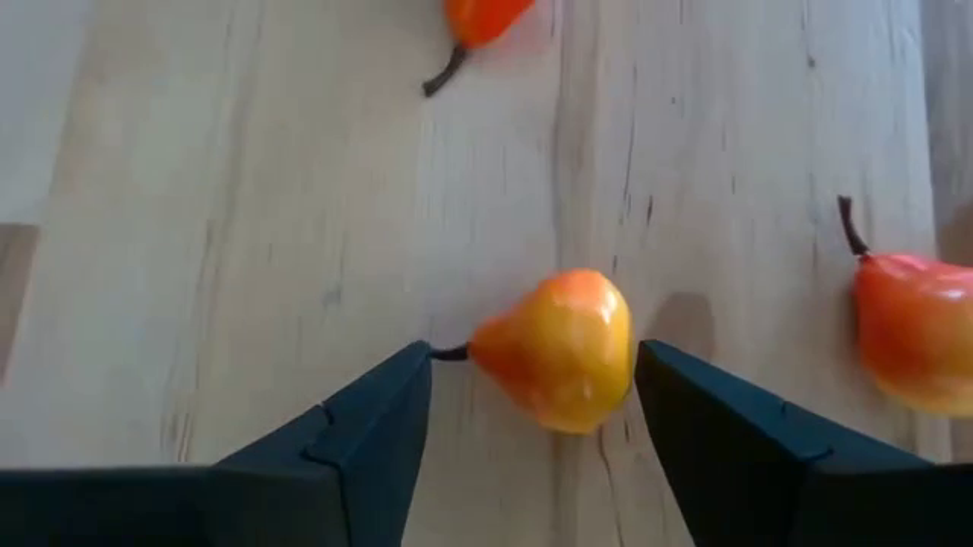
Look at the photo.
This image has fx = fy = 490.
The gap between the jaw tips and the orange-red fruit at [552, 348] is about 1.6 centimeters.
